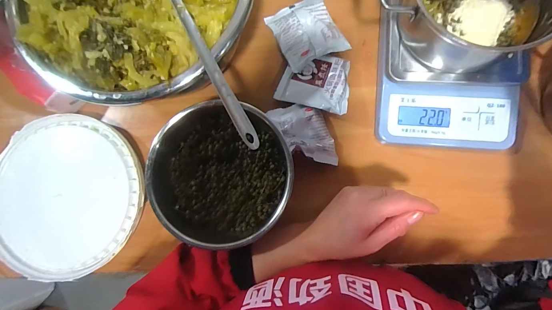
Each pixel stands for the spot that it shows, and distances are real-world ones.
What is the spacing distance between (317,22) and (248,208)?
251 millimetres

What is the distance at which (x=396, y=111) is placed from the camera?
1.137 feet

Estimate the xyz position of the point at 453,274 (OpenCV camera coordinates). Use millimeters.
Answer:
(276, 187, 439)

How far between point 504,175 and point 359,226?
0.720 ft

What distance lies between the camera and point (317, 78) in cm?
36.5

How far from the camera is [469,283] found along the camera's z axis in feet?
1.422

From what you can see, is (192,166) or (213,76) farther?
(192,166)

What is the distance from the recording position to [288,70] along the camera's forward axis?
1.221 ft

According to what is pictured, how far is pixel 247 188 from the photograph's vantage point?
33.6 cm

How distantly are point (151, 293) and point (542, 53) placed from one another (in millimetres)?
549

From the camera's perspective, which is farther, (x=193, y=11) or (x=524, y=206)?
(x=524, y=206)

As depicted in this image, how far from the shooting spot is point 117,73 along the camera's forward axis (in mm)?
287

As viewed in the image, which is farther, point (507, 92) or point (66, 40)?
point (507, 92)

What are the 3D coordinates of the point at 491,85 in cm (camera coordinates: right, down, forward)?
(25.7, -8.3, 33.7)

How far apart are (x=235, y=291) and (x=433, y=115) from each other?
1.010 ft

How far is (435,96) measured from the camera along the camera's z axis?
34.5 cm

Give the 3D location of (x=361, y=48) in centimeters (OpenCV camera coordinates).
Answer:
(11.6, -14.4, 38.1)

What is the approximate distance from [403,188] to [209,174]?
245mm

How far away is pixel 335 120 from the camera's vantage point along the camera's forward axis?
371 millimetres

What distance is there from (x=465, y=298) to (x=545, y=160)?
0.234m

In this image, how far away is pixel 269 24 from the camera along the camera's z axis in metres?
0.384
